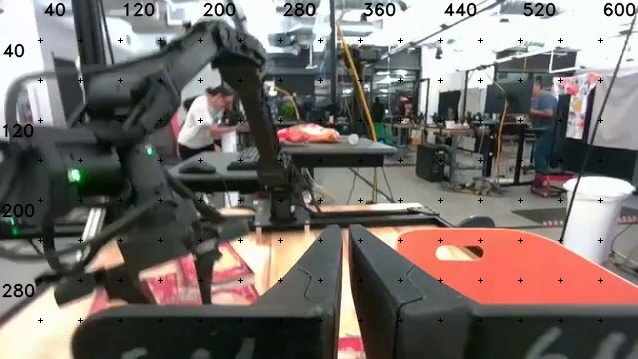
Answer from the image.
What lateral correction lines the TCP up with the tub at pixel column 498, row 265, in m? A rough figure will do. Right: 0.22 meters
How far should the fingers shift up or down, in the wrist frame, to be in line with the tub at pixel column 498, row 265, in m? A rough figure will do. Down: 0.19 meters
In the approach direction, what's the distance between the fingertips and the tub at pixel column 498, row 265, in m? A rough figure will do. About 0.24 meters
